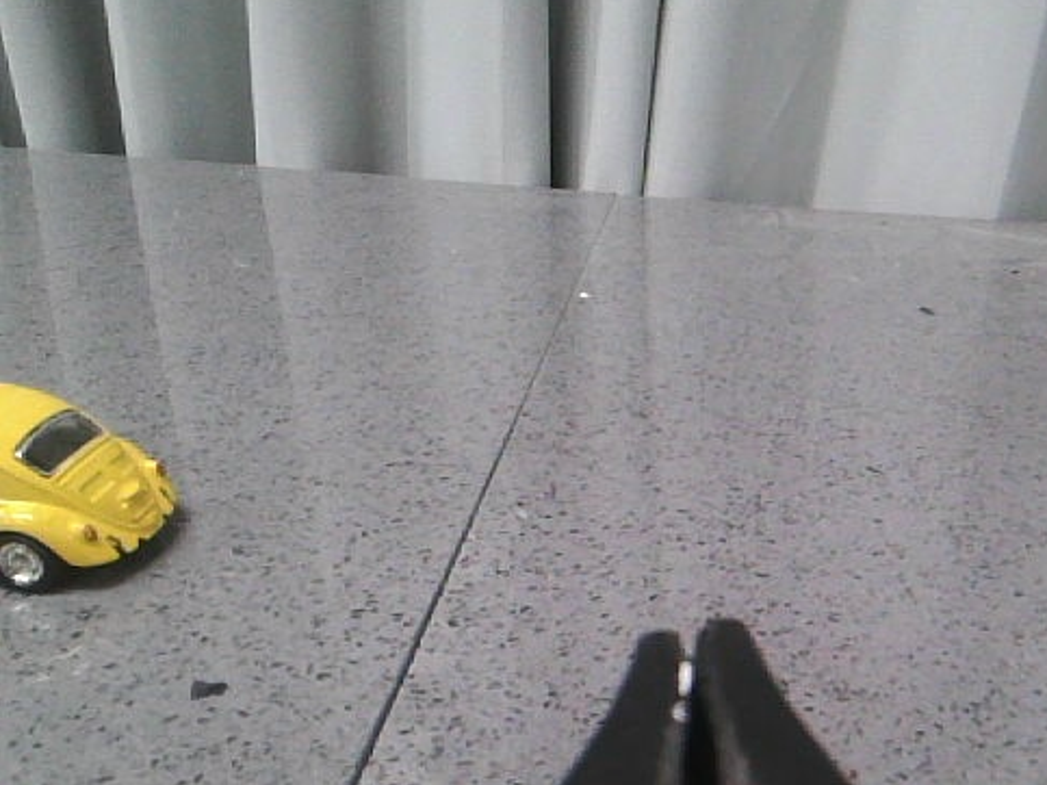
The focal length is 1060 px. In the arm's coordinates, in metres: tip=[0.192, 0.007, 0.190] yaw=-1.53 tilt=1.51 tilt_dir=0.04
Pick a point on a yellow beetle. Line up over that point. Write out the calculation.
Yellow beetle: at (87, 495)
Where the gripper would land: below the image
Offset right in the image ≈ -0.153 m
Offset up in the image ≈ 0.141 m
Image right, in the arm's axes = (cos(yaw), sin(yaw)) = (cos(-1.53), sin(-1.53)) = (0.041, -0.999)
Image up, in the arm's axes = (-sin(yaw), cos(yaw)) = (0.999, 0.041)
Move = offset right · image right + offset up · image up = -0.153 · (0.041, -0.999) + 0.141 · (0.999, 0.041) = (0.135, 0.159) m
New position = tip + move = (0.192, 0.007) + (0.135, 0.159) = (0.327, 0.166) m
Distance to move = √(0.135² + 0.159²) = 0.209 m
Already lined up (within 0.02 m)? 0.209 ≥ 0.02, so no
